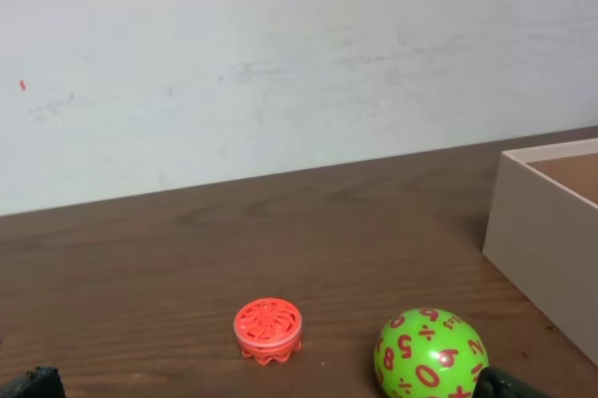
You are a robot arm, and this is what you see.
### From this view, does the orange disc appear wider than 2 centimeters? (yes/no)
Yes.

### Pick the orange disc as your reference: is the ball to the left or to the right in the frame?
Right.

